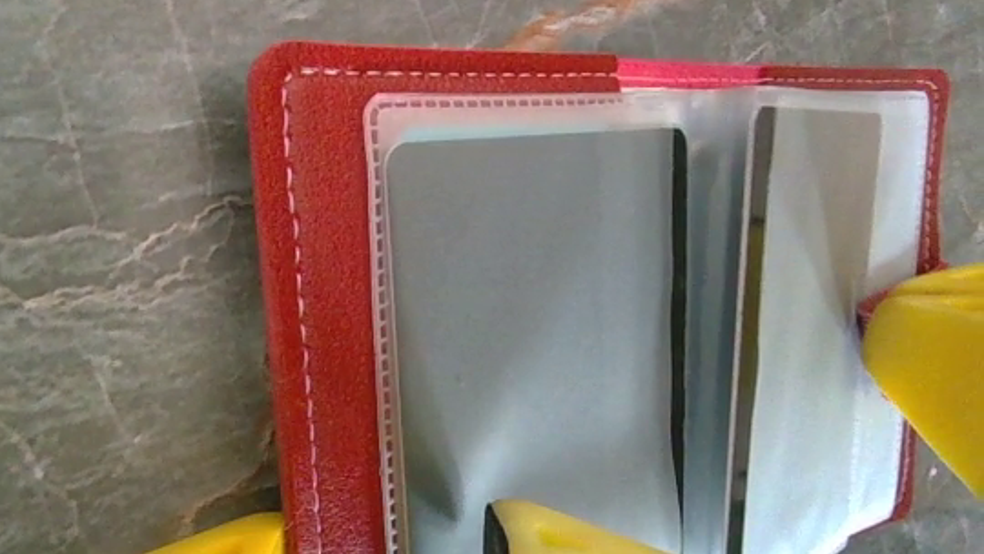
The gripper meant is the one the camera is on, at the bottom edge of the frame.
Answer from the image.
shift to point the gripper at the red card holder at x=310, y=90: Left: 1.0cm; up: 5.6cm
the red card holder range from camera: 8.0cm
